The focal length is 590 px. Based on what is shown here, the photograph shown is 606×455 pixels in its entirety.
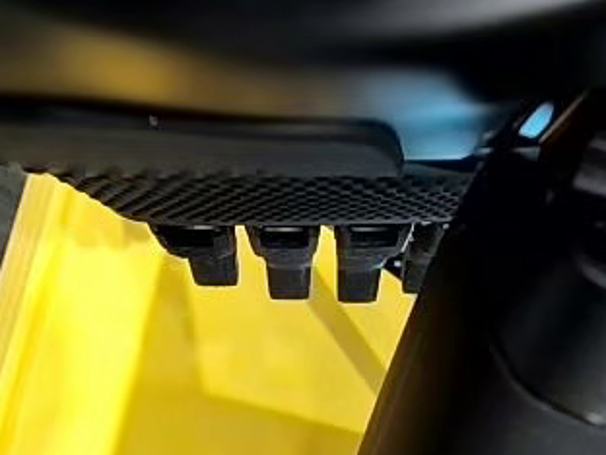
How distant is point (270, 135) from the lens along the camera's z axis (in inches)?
2.54

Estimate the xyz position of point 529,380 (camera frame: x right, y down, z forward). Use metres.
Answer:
(0.022, 0.015, 0.055)

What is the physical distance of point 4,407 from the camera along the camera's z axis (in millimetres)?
353

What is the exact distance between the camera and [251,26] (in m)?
0.052

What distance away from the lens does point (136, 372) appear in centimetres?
41.1

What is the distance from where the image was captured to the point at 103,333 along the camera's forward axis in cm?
39.5

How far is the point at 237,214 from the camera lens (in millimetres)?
100

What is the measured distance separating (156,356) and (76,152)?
1.236 ft

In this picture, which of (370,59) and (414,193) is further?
(414,193)

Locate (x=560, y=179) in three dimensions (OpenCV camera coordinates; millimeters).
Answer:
(26, -5, 59)

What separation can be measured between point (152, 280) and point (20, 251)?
0.084 metres

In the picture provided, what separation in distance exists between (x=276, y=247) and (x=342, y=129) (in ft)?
0.377

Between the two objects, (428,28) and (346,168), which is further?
(346,168)

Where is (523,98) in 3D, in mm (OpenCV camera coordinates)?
(20, -12, 55)

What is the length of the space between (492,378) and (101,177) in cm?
5.8

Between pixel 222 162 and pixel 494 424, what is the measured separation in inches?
1.68

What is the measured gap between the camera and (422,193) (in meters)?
0.085

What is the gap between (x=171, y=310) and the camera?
1.413 feet

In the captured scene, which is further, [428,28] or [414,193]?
[414,193]

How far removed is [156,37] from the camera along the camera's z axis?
0.177 feet

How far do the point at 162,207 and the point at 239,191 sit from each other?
0.016 metres
